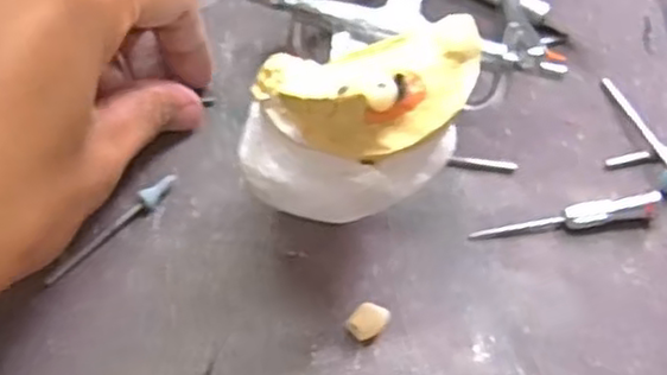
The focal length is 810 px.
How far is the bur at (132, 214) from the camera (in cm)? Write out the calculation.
Endpoints: (51, 285), (172, 175)
True size ≈ 5.0 cm
Size in the image = sqrt((172 - 51)^2 + (285 - 175)^2) = 164 px
Depth = focal length * true size / size in the image = 810 * 5.0 / 164 = 24.7 cm
